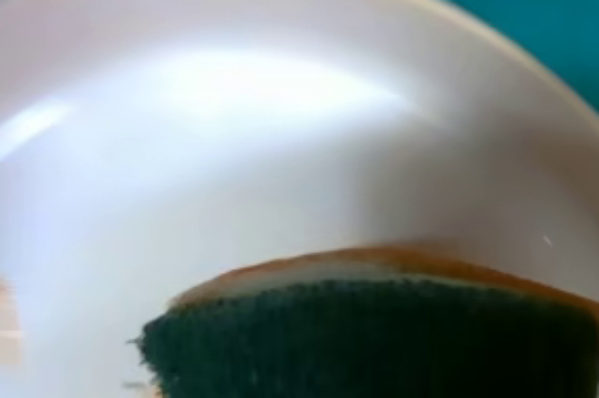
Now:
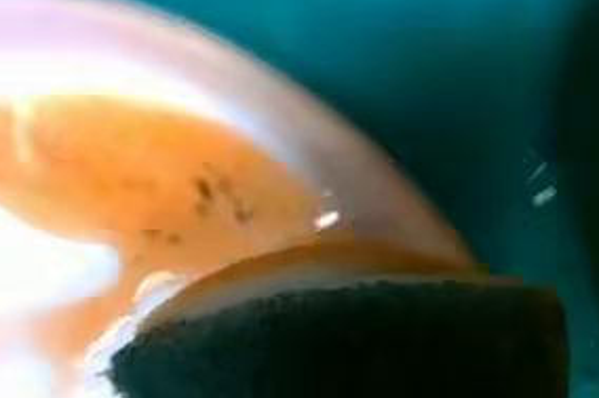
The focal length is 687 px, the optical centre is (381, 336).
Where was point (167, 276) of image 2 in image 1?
hidden
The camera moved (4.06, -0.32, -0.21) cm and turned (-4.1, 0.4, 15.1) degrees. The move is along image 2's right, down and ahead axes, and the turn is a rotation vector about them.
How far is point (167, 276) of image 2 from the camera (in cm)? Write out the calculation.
Same point in image 1: hidden, so can't triangulate
Estimated depth ≈ 12.5 cm
